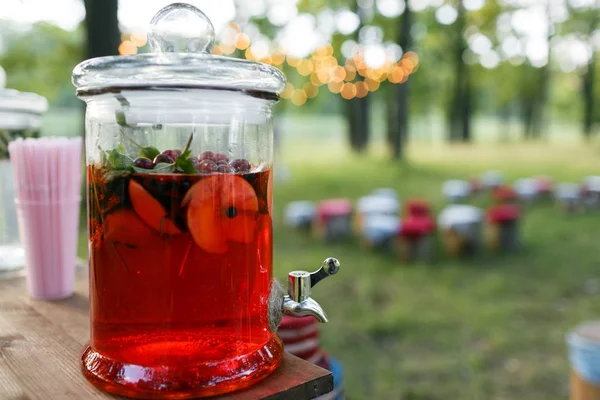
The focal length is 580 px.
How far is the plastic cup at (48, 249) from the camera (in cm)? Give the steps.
Edge pixels: (49, 203), (46, 300)
Real span ≈ 21.4 cm
Span in pixels = √((49 − 46)² + (300 − 203)²) = 97 px
Depth = focal length × real span / span in pixels = 580 × 21.4 / 97 = 128.0 cm
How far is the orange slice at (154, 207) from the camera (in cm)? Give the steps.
Edge pixels: (129, 181), (179, 233)
Real span ≈ 9.9 cm
Span in pixels = √((179 − 129)² + (233 − 181)²) = 72 px
Depth = focal length × real span / span in pixels = 580 × 9.9 / 72 = 79.8 cm
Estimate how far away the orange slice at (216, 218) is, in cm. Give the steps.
Edge pixels: (219, 174), (219, 253)
Real span ≈ 11.2 cm
Span in pixels = 253 − 174 = 79 px
Depth = focal length × real span / span in pixels = 580 × 11.2 / 79 = 82.2 cm
